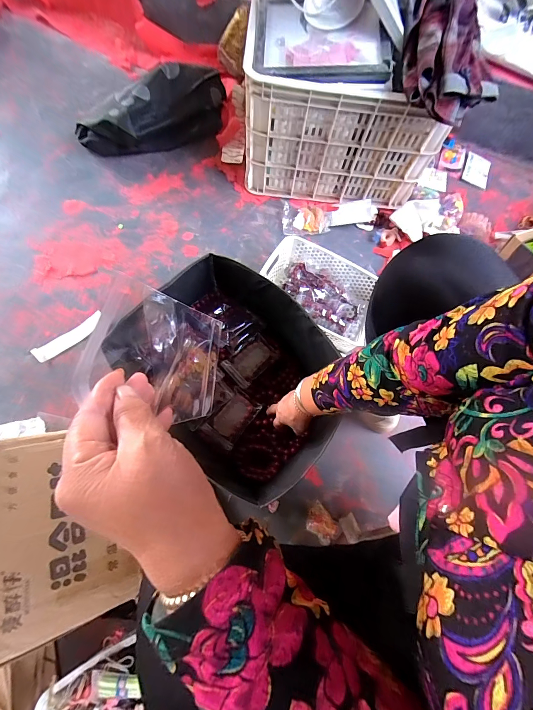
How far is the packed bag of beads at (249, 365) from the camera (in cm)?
69.0
